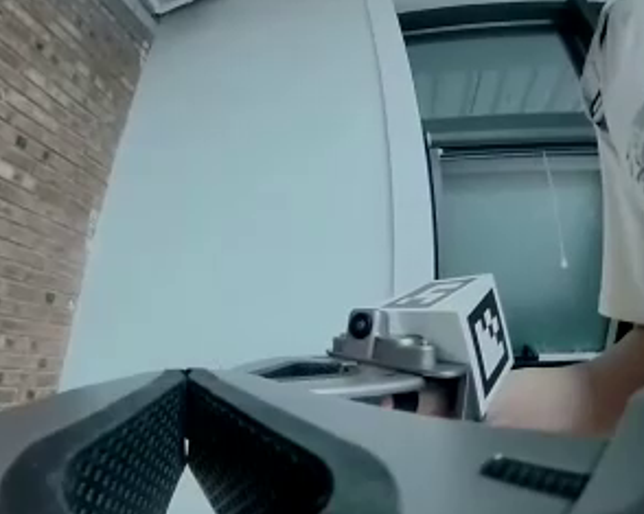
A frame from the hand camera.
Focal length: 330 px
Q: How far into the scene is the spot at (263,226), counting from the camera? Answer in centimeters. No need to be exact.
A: Around 99 centimetres.
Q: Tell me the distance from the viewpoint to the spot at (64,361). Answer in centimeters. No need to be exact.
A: Approximately 94 centimetres.
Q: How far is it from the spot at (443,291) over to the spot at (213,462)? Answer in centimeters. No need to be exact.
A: roughly 19 centimetres
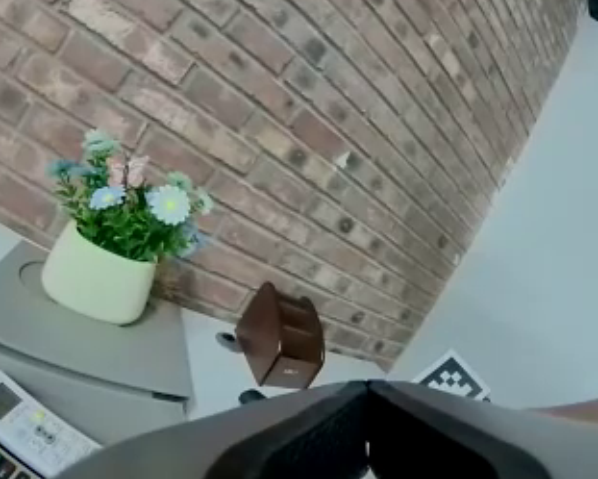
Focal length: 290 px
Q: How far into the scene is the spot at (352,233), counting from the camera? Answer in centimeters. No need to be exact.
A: Around 63 centimetres.
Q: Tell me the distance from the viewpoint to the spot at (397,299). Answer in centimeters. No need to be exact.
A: Approximately 75 centimetres.
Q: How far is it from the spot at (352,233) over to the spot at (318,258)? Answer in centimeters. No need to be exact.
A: roughly 9 centimetres
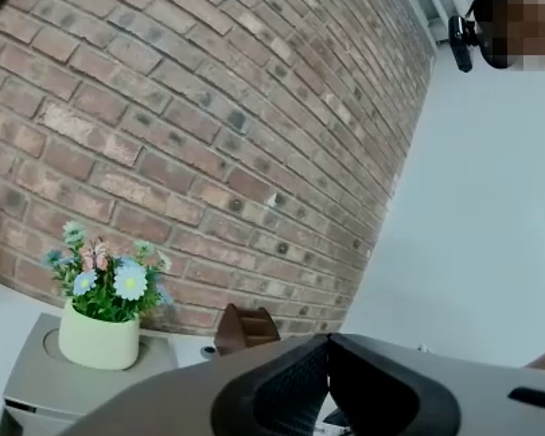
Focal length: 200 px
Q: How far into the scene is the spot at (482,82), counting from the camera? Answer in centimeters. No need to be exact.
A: Around 60 centimetres.
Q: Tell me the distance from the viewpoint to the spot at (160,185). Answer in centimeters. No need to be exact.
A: Approximately 41 centimetres.
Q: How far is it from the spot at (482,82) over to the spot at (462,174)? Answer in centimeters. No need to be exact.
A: roughly 62 centimetres
